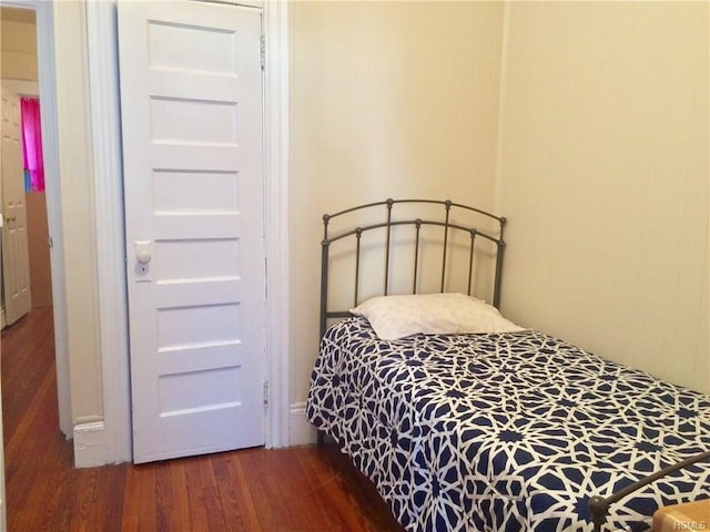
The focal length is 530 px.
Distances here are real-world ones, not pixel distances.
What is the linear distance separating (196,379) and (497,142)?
191 centimetres

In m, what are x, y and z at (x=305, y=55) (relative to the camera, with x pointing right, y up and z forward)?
(-0.22, 0.95, 2.41)

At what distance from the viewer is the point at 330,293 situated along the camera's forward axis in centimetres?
259

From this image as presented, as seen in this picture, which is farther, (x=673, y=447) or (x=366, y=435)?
(x=366, y=435)

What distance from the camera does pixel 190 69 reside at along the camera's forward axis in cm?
225

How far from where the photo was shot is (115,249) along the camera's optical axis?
7.45 feet

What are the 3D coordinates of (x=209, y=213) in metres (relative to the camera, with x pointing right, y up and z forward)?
(-0.64, 0.23, 2.35)

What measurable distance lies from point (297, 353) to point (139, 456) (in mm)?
832

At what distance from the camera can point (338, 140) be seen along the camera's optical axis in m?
2.51

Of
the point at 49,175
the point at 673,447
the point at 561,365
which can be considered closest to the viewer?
the point at 673,447

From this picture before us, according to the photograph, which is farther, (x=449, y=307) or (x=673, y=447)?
(x=449, y=307)

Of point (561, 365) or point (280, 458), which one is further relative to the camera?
point (280, 458)

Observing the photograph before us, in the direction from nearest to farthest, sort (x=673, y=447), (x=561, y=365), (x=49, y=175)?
1. (x=673, y=447)
2. (x=561, y=365)
3. (x=49, y=175)

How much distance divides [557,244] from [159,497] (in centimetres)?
200

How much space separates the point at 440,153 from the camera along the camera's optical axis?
2701mm

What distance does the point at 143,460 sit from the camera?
7.79 ft

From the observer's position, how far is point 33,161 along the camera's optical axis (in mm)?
5285

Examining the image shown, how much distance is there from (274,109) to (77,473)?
1809 mm

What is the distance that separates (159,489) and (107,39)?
185 centimetres

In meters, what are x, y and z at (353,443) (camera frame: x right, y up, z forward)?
(-0.01, -0.70, 2.10)

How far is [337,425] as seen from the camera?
2260mm

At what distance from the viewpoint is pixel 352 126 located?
2523 mm

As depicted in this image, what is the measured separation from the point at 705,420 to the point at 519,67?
181 centimetres
